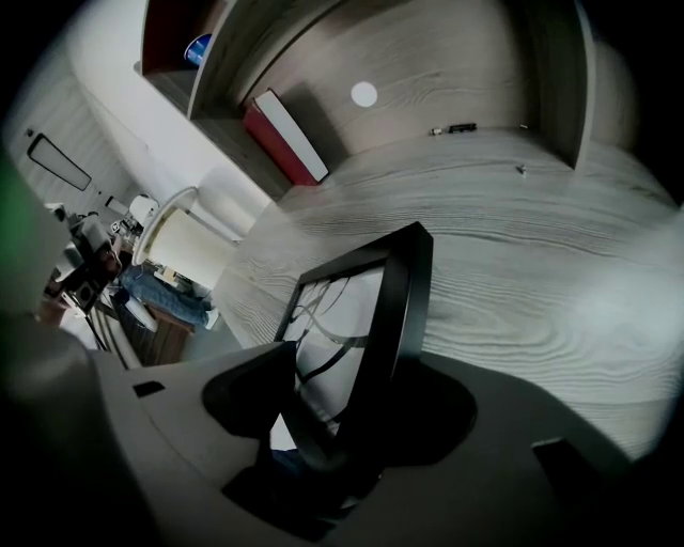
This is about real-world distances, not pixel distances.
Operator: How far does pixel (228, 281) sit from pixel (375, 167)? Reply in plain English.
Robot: The distance is about 416 millimetres.
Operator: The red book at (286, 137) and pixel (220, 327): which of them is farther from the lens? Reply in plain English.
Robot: Pixel (220, 327) is deeper.
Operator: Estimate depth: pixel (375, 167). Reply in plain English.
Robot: Estimated at 259 millimetres.
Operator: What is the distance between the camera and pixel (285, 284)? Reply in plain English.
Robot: Pixel (285, 284) sits about 220 millimetres away.
